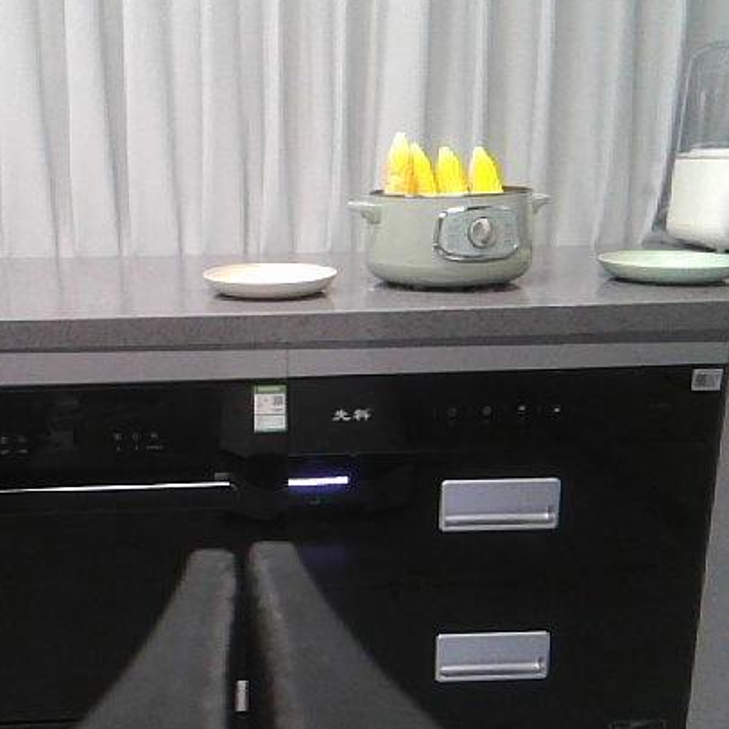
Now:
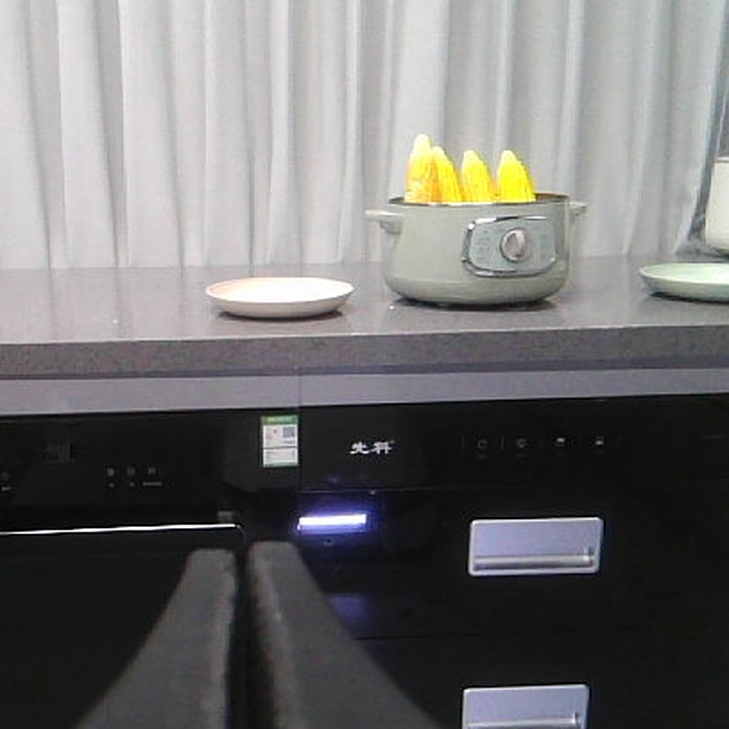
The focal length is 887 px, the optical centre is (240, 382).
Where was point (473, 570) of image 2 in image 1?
[444, 526]
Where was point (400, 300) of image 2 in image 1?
[380, 283]
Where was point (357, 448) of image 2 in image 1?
[339, 415]
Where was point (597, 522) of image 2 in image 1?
[556, 482]
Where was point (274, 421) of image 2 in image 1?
[265, 391]
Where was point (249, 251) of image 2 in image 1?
[244, 238]
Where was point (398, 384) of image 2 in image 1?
[376, 357]
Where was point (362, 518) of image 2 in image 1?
[344, 479]
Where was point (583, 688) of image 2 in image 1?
[544, 634]
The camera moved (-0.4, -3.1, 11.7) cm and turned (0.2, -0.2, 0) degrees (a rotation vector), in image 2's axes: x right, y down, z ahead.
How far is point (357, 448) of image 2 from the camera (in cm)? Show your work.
Same point in image 1: (339, 415)
Lens distortion: small
Without the rotation = (339, 415) rotated by (-0.2, 0.2, 0) degrees = (342, 418)
Parallax in y = 418 - 448 = -30 px
Pixels from centre = 418 - 382 = 36 px
Depth = (focal length * move down - pixels from centre * move ahead) / parallax = (887 * (-3.1) - 36 * 11.7) / (-30) = (-2749.7 - 421.2) / (-30) = -3170.9 / (-30) = 105.7 cm
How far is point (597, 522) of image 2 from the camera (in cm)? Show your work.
Same point in image 1: (556, 482)
Lens distortion: small
Without the rotation = (556, 482) rotated by (-0.2, 0.2, 0) degrees = (560, 485)
Parallax in x = 560 - 597 = -37 px
Pixels from centre = 560 - 240 = 320 px
Depth = (focal length * move right - pixels from centre * move ahead) / parallax = (887 * (-0.4) - 320 * 11.7) / (-37) = (-354.8 - 3744) / (-37) = -4098.8 / (-37) = 110.8 cm
